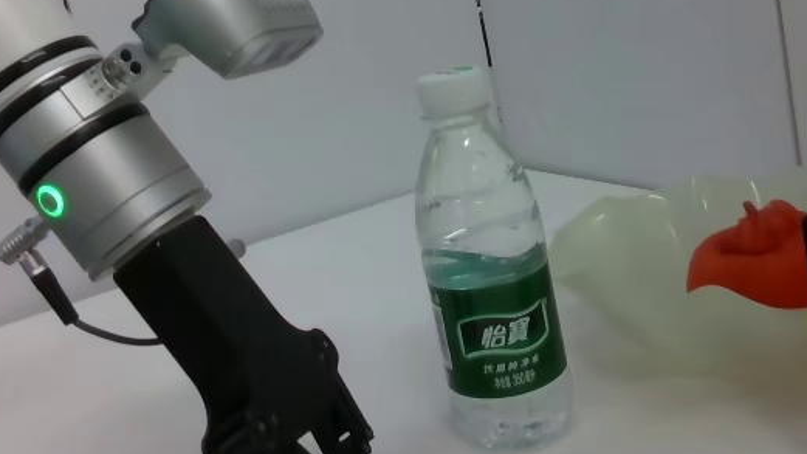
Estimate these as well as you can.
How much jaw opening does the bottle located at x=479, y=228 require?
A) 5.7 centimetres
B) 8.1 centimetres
A) 5.7 centimetres

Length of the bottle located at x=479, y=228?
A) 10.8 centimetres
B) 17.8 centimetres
B) 17.8 centimetres

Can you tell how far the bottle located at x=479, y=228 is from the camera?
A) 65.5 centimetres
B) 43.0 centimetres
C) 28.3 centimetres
B) 43.0 centimetres

